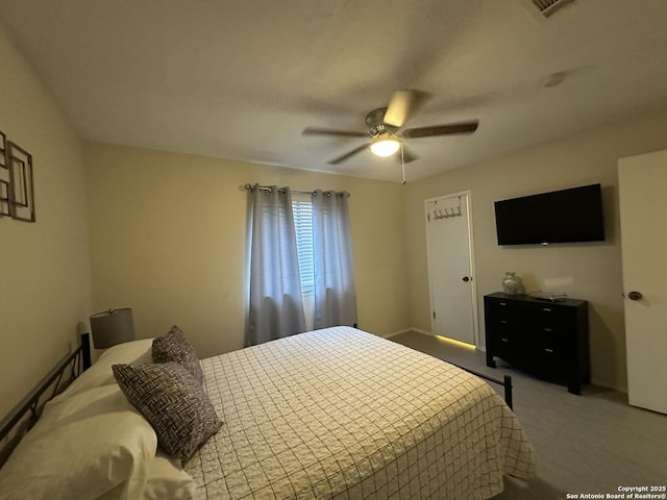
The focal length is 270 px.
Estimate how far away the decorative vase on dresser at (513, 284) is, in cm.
312.1
